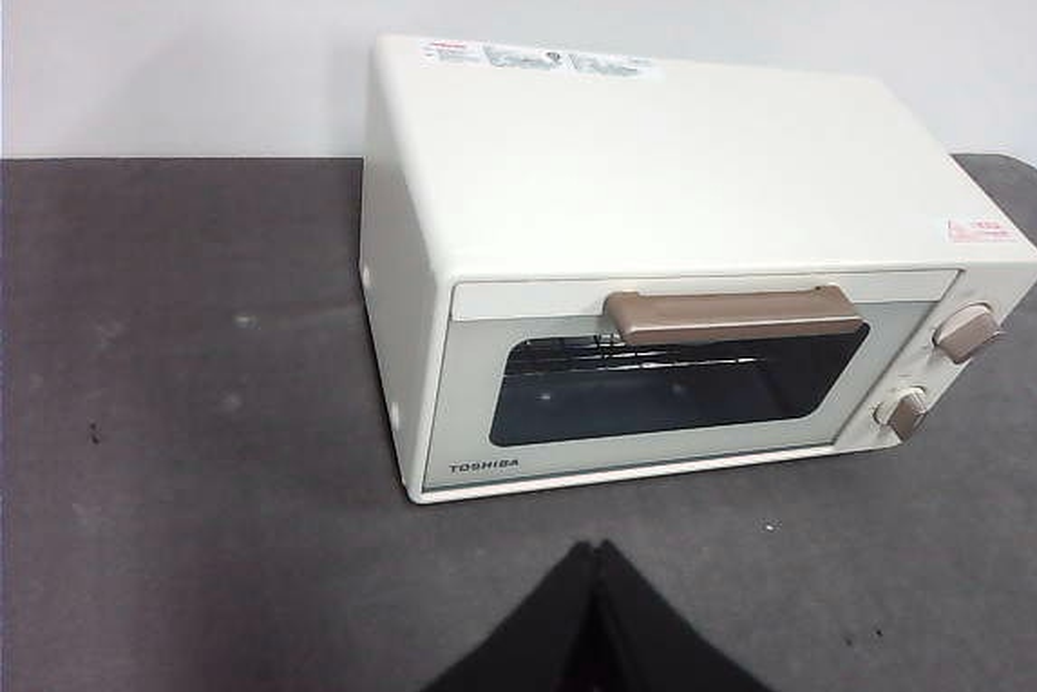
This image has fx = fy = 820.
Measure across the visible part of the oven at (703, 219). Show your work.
Physical size ≈ 26.7 cm
Edges: (703, 64), (703, 470)
Apparent size = 470 − 64 = 406 px
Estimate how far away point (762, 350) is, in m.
0.476
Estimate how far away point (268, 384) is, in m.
0.543
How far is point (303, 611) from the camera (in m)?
0.449
